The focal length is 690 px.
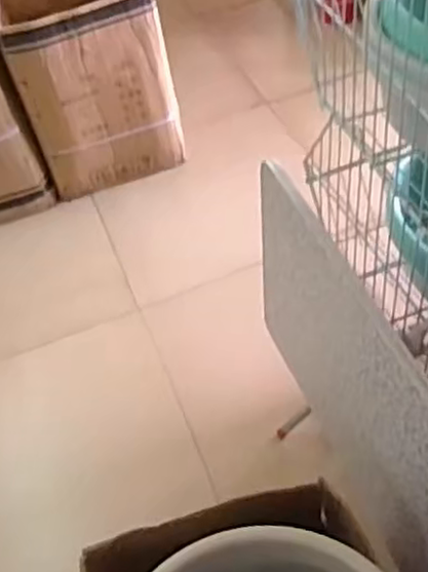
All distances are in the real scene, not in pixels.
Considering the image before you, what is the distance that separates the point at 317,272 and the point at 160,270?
2.819 ft

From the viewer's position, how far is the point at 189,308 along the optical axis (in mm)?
1650

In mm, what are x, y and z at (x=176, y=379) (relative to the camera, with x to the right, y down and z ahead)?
(-84, 210, 1559)

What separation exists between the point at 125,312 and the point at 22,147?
491 mm

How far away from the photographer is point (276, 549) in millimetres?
822

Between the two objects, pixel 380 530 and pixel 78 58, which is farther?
pixel 78 58

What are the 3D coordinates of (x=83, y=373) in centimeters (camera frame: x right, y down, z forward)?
(-29.6, 20.0, 160.2)

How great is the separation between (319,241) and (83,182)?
3.810ft

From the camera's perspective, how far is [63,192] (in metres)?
1.921

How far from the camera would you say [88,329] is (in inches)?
66.07

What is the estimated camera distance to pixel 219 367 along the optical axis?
153.8 centimetres

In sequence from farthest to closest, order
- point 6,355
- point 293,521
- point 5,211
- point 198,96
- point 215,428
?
1. point 198,96
2. point 5,211
3. point 6,355
4. point 215,428
5. point 293,521

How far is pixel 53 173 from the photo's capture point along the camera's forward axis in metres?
1.864

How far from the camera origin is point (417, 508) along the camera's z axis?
832mm

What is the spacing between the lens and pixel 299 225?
0.919 meters

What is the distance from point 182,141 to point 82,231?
38.2 cm

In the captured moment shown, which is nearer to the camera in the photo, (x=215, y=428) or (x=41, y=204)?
(x=215, y=428)

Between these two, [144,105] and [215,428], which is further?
[144,105]

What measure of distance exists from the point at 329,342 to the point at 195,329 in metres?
0.673

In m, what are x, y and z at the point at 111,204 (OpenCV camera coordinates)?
(-0.276, -0.219, 1.903)

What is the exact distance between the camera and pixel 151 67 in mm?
1727

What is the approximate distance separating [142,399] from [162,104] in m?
0.767

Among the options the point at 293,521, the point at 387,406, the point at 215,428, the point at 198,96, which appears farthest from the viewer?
the point at 198,96
